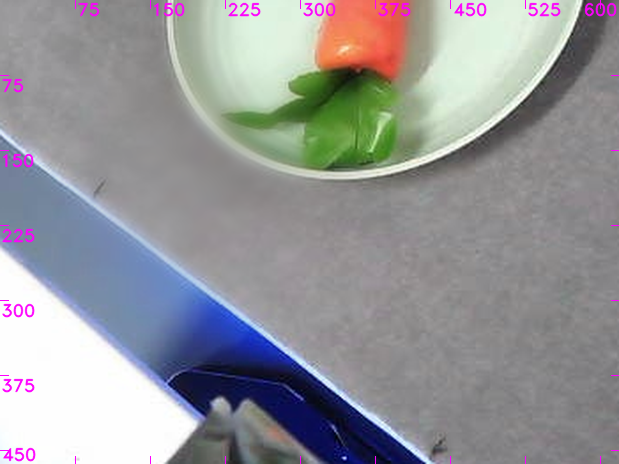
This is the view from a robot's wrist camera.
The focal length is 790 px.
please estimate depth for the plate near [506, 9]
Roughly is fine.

around 15 inches

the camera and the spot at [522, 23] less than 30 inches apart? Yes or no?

yes

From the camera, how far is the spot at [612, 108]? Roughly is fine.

around 15 inches

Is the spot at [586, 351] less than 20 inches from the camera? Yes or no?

yes

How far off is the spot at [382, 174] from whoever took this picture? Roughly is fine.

around 14 inches

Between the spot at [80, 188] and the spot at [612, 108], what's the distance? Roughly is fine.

around 10 inches

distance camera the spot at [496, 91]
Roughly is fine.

around 15 inches

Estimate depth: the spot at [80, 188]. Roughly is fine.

around 17 inches

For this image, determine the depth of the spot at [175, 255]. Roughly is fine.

around 16 inches

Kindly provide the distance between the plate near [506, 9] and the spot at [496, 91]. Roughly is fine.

around 2 inches

